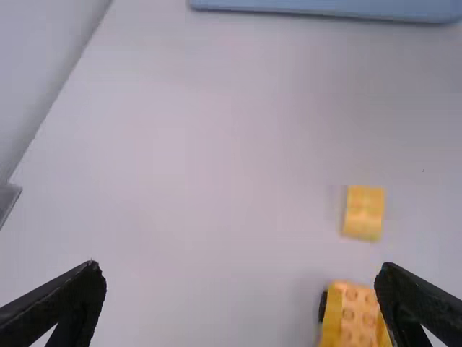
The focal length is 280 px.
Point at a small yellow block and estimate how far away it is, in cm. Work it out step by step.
Position in the image: (364, 200)
Endpoints: (361, 239), (368, 186)
Apparent size = √((368 − 361)² + (239 − 186)²) = 53 px
True size ≈ 4.9 cm
Distance = focal length × true size / apparent size = 280 × 4.9 / 53 = 25.9 cm
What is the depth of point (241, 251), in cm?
28.4
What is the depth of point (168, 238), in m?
0.303
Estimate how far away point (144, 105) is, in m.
0.378
